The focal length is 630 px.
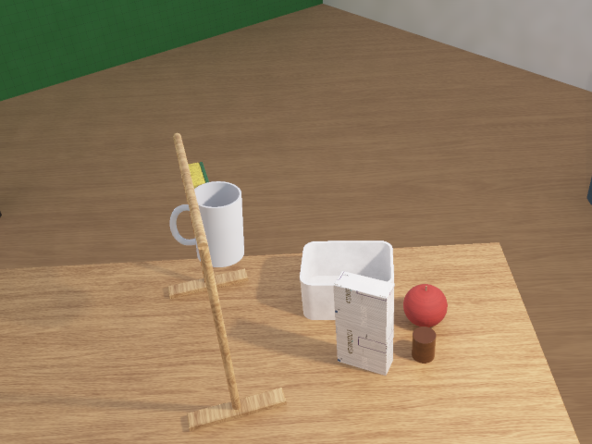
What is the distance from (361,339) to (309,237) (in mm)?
1457

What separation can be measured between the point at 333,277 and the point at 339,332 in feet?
0.78

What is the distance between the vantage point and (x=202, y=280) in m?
1.30

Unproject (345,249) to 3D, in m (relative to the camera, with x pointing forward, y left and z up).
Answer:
(1.251, -0.098, -0.054)

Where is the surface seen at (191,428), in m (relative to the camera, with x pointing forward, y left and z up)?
(1.016, 0.167, -0.330)

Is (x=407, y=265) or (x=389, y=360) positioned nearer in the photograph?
(x=389, y=360)

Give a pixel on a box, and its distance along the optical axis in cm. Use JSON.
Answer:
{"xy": [364, 322], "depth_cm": 102.3}

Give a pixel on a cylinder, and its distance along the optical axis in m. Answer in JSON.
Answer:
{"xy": [424, 344], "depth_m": 1.063}

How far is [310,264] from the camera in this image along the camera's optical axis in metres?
1.27

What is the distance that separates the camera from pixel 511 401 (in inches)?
39.82

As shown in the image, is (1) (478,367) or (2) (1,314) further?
(2) (1,314)

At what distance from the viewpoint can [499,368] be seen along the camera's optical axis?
1068 mm

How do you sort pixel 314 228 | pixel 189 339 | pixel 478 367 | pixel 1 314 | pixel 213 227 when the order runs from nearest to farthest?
pixel 213 227 < pixel 478 367 < pixel 189 339 < pixel 1 314 < pixel 314 228

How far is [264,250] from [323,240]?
235 millimetres

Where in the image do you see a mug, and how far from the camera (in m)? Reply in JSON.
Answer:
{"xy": [217, 222], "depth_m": 0.956}

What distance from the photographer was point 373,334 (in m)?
1.03

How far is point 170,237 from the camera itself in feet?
8.44

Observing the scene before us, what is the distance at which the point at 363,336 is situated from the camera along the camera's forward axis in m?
1.04

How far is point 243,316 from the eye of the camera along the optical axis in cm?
122.3

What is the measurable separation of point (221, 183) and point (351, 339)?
0.34 m
